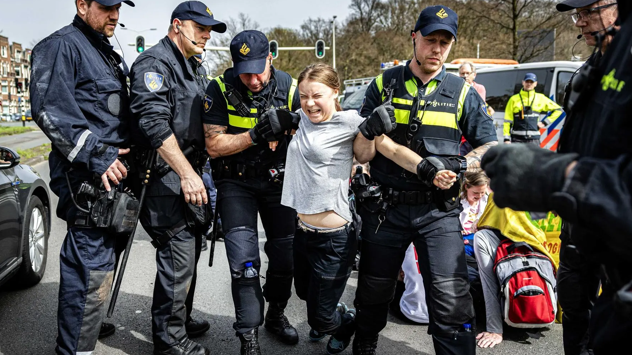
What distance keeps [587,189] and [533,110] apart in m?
9.48

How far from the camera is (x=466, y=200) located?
4.56 metres

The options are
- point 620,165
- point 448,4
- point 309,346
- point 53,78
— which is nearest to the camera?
point 620,165

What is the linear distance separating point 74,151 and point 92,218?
41 cm

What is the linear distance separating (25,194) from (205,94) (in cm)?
217

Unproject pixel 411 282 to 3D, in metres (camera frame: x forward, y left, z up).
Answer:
(4.01, -0.76, -0.83)

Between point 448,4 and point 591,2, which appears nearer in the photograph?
point 591,2

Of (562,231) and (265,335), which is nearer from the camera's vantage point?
(562,231)

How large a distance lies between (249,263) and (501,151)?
2055 mm

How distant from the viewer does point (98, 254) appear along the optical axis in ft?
9.90

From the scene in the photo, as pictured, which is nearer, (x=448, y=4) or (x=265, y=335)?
(x=265, y=335)

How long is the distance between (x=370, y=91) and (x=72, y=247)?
2021mm

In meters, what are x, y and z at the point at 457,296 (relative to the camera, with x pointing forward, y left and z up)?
(2.72, -0.76, -0.64)

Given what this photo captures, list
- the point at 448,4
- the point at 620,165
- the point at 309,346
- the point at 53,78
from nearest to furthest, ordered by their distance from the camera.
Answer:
1. the point at 620,165
2. the point at 53,78
3. the point at 309,346
4. the point at 448,4

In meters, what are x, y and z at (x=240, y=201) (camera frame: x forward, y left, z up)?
(3.32, 0.50, -0.16)

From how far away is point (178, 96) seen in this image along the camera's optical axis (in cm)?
330

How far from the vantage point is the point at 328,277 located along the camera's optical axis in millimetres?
3028

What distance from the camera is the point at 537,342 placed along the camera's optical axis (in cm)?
366

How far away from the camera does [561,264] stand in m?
2.91

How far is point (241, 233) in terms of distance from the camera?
3.24 meters

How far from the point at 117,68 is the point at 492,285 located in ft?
10.1

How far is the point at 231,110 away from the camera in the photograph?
334 centimetres

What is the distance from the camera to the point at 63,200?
3025mm
